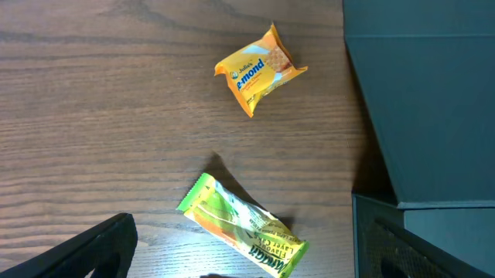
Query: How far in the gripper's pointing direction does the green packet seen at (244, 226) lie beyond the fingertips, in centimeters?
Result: About 10.4 centimeters along the axis.
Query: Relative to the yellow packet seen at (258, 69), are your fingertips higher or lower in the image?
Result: In the image, the fingertips appear lower than the yellow packet seen at (258, 69).
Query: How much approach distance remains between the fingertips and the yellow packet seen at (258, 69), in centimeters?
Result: Something like 17.0 centimeters.
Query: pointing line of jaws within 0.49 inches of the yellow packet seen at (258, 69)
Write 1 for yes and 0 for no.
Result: 0
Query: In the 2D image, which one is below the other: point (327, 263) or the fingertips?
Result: Point (327, 263) appears below the fingertips in the 2D image.
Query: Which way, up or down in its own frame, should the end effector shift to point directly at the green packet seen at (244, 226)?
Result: Shift down.
